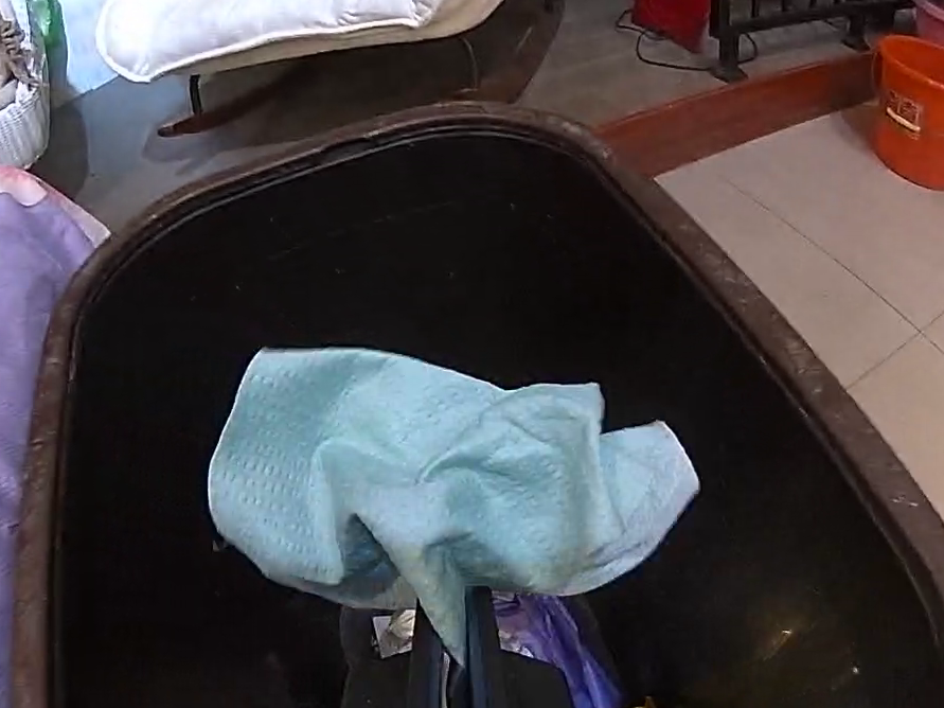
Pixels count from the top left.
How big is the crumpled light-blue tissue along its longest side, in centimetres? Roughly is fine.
~8 cm.
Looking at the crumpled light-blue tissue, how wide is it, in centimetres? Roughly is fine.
~5 cm.
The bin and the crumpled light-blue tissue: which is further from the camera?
The bin.
